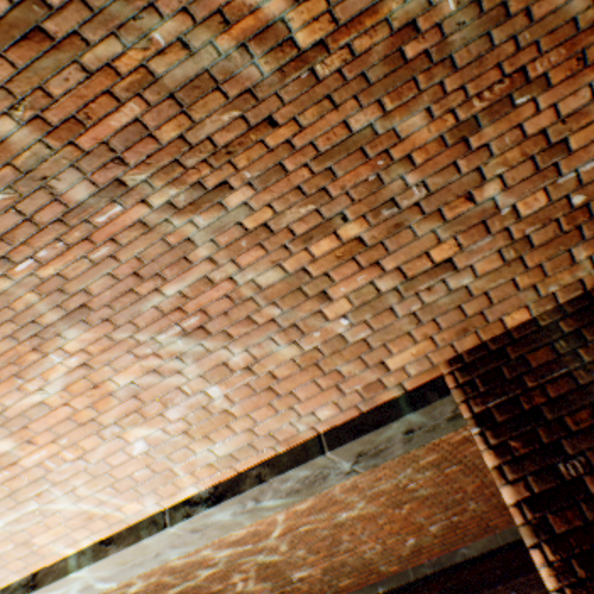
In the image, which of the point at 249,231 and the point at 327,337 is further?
the point at 327,337

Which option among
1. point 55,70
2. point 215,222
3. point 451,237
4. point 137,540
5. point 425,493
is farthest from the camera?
point 425,493

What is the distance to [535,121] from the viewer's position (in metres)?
2.29

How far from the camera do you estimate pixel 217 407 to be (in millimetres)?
3301

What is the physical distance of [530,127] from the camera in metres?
2.31

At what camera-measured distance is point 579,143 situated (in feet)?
7.90

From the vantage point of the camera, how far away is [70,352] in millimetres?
2807

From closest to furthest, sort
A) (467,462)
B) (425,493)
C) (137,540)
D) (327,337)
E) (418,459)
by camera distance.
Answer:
(327,337) < (137,540) < (418,459) < (467,462) < (425,493)

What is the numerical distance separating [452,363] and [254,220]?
157cm

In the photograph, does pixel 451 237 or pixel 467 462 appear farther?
pixel 467 462

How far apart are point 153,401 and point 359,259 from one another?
1470mm

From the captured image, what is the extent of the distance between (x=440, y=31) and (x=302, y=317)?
1.55m

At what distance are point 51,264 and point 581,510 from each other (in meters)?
2.66

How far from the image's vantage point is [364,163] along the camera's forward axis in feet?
7.51

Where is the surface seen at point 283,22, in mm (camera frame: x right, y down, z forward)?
(-46, -933, 1735)

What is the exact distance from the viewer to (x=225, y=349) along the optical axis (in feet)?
9.79

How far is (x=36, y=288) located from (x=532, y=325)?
2602 millimetres

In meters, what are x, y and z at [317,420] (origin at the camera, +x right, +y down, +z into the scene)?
(0.12, 0.75, 3.51)

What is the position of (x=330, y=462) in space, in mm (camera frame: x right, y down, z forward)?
(213, 1040, 3646)

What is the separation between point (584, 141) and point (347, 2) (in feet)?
4.40

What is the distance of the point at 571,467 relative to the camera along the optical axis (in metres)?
2.76

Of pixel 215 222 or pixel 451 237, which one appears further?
pixel 451 237

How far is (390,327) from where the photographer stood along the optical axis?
3.05 m
